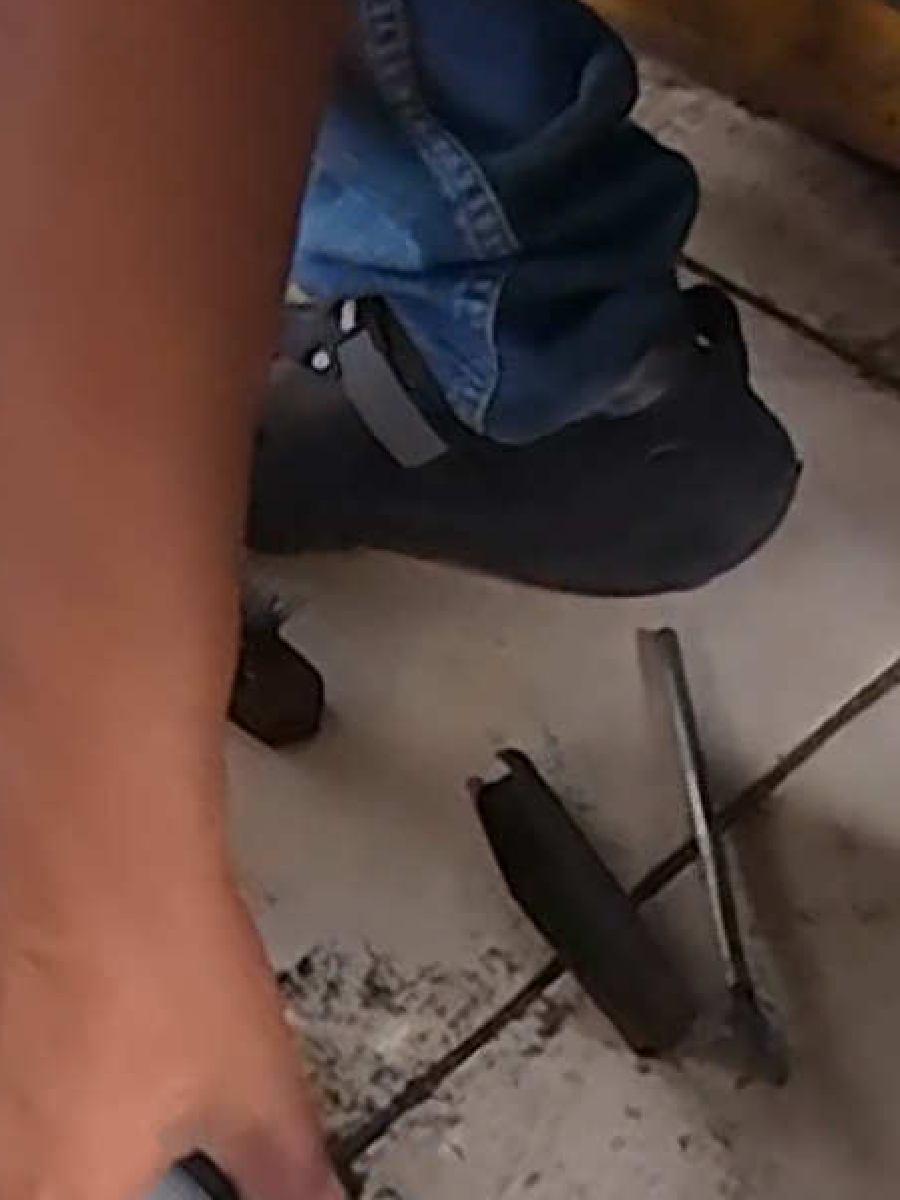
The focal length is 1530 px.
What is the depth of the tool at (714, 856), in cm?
48.9
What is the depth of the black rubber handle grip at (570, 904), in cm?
47.5
